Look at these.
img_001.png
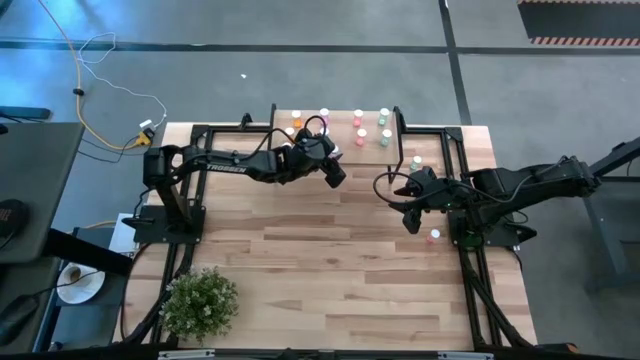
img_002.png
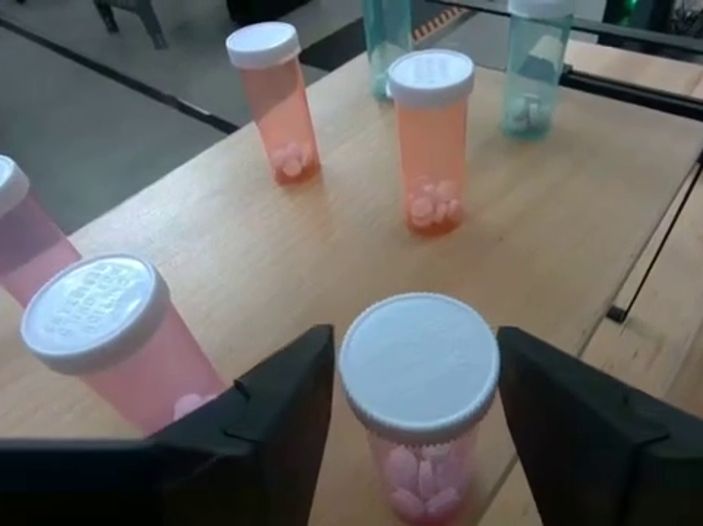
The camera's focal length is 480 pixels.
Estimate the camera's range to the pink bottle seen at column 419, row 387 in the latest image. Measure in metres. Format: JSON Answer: {"estimate_m": 0.076}
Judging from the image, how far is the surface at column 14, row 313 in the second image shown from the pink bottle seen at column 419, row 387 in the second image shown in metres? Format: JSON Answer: {"estimate_m": 0.175}
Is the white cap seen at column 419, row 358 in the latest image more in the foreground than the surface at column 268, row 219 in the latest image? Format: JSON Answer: {"estimate": true}
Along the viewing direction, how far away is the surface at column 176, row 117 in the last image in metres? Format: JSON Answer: {"estimate_m": 2.265}
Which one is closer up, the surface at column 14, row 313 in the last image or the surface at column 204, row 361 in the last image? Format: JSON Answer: {"estimate": "surface at column 204, row 361 in the last image"}
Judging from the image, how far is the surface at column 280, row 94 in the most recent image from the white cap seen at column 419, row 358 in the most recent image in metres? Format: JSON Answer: {"estimate_m": 0.144}
